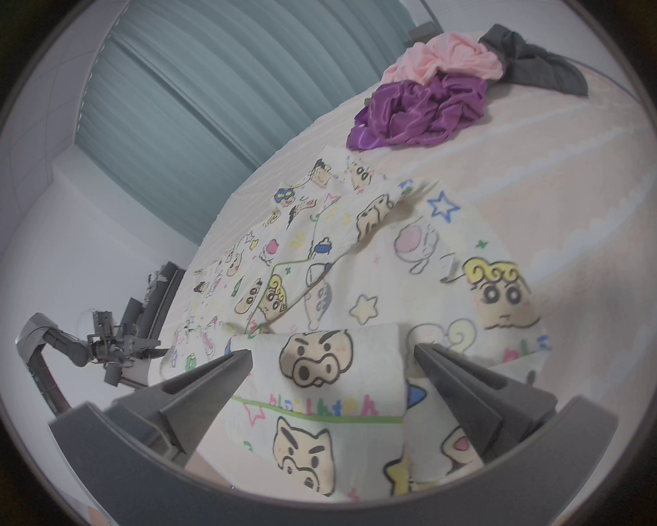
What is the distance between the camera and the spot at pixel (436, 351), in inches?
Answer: That's 2.8 inches.
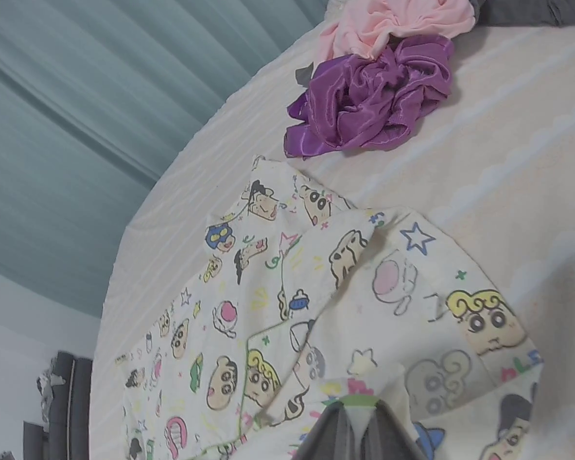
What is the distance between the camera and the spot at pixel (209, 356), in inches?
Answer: That's 10.2 inches.
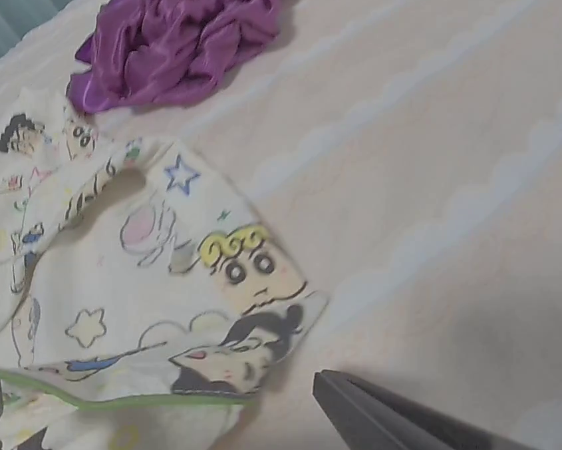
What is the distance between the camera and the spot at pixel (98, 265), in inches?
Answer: That's 6.6 inches.
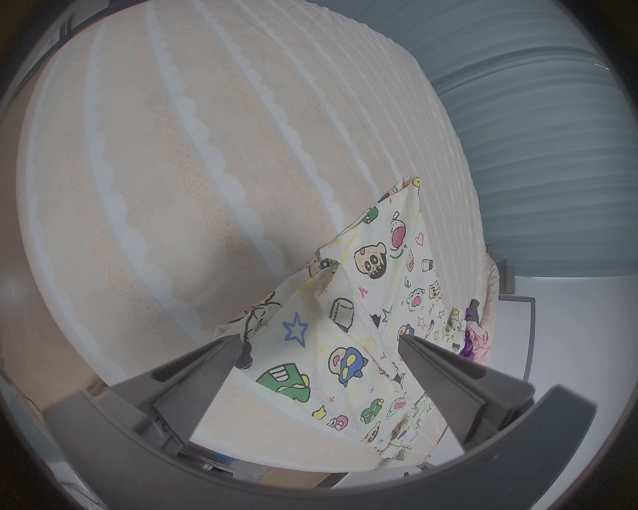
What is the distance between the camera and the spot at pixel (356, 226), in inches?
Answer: That's 7.1 inches.
